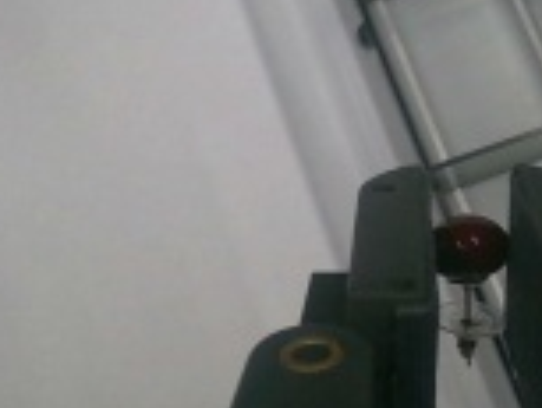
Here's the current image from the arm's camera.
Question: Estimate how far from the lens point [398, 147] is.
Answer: 0.203 meters

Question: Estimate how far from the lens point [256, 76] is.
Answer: 0.211 meters

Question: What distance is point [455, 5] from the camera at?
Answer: 0.210 meters

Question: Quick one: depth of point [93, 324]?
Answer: 0.197 meters

